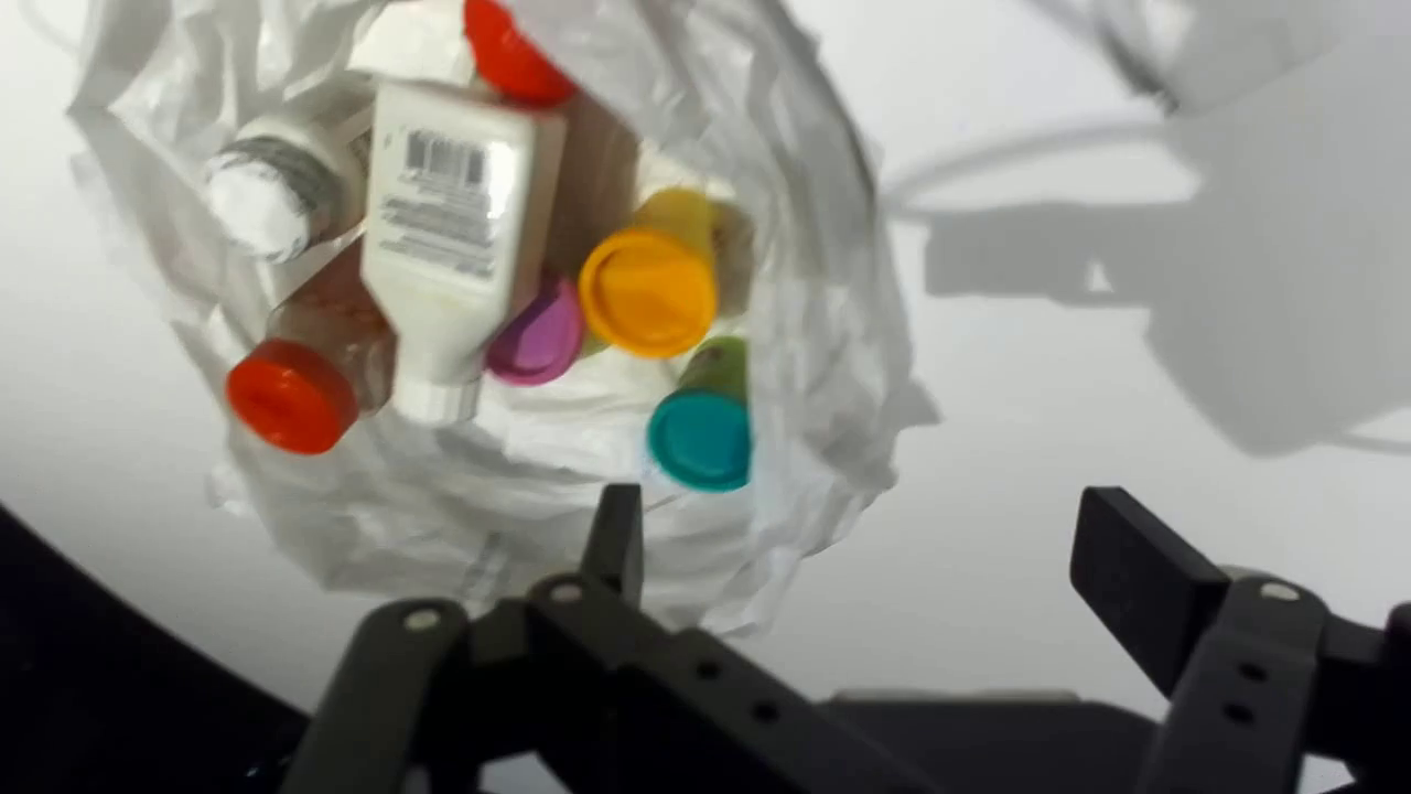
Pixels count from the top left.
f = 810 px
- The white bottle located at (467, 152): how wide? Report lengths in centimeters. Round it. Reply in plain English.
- Around 6 cm, I'd say.
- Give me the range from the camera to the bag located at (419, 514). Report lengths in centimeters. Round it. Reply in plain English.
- Depth: 38 cm.
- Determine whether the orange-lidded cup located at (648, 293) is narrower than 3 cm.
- no
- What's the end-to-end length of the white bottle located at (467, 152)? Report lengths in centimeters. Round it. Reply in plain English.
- 13 cm end to end.
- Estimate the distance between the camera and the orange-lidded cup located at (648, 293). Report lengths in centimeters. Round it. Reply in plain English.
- Maybe 30 cm.
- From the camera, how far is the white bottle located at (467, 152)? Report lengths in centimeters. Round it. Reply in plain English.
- 27 cm from the camera.
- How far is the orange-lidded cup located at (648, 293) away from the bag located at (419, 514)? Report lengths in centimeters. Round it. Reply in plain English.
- The distance is about 17 cm.
